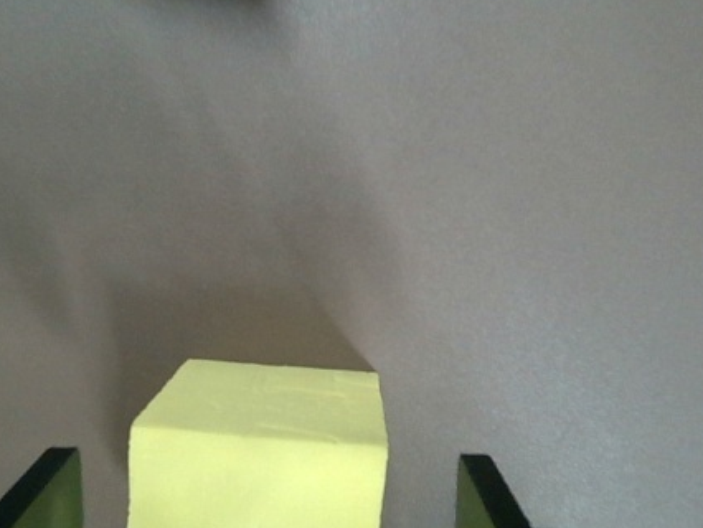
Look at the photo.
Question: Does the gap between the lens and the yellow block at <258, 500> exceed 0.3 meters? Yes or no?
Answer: no

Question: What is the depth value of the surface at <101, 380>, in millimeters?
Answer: It's about 213 millimeters away.

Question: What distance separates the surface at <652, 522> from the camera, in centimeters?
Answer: Close to 22.7 centimeters.

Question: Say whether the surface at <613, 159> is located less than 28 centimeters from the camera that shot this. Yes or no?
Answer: yes

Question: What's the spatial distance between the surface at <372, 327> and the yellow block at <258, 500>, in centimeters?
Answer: ~7.3 centimeters

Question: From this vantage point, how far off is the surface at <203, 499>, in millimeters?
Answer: 158 millimeters or so.

